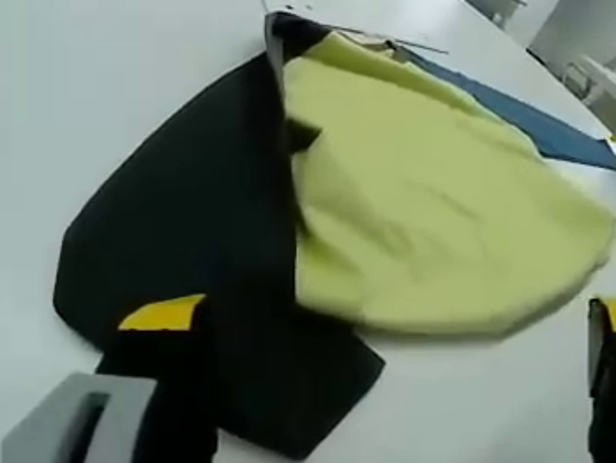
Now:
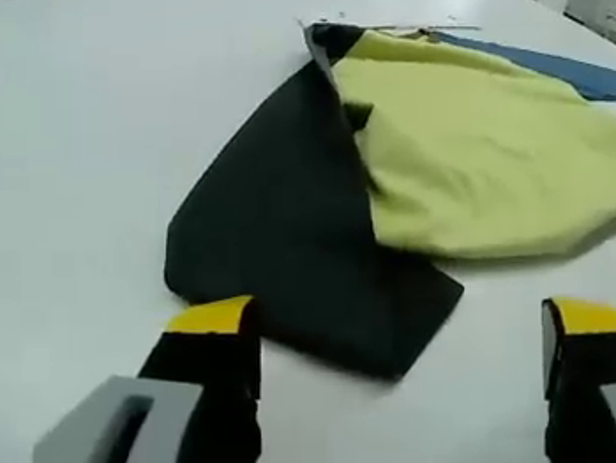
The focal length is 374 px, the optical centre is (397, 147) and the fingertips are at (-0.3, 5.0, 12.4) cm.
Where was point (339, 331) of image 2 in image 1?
[244, 399]
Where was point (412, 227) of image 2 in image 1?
[337, 285]
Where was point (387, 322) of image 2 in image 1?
[299, 391]
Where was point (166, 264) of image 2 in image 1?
[57, 281]
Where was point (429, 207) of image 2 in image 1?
[360, 264]
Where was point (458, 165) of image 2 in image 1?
[399, 216]
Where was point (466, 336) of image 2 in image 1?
[384, 417]
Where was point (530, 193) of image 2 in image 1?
[471, 260]
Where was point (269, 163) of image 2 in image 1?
[191, 172]
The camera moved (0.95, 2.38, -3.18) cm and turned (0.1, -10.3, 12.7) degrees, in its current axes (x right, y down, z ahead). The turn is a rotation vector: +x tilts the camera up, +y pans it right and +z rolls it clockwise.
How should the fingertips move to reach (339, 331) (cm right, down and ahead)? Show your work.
Match in image 1: (244, 399)
Lens distortion: too large to triangulate
Depth by eye ≈ 14.7 cm
Right of the camera ≈ -2.5 cm
Down from the camera ≈ 8.0 cm
From the fingertips = (right, down, depth) - fingertips = (-2.5, 8.0, 14.7) - (-0.3, 5.0, 12.4) = (-2.2, 3.0, 2.3) cm
Between the fingers? no
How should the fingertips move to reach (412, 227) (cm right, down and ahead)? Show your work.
Match in image 1: (337, 285)
Lens distortion: too large to triangulate
Depth by eye ≈ 19.6 cm
Right of the camera = (x - centre x) × depth / focal length = (412 - 397) × 19.6 / 374 = 0.8 cm
Down from the camera = (y - centre y) × depth / focal length = (227 - 147) × 19.6 / 374 = 4.2 cm
From the fingertips = (right, down, depth) - fingertips = (0.8, 4.2, 19.6) - (-0.3, 5.0, 12.4) = (1.1, -0.8, 7.2) cm
Between the fingers? no
